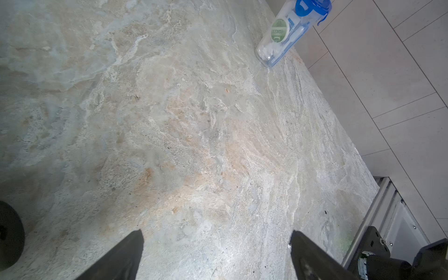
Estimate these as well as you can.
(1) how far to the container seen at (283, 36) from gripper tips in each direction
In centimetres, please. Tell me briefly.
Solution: About 15.3 centimetres to the right, 13.8 centimetres up and 34.9 centimetres forward.
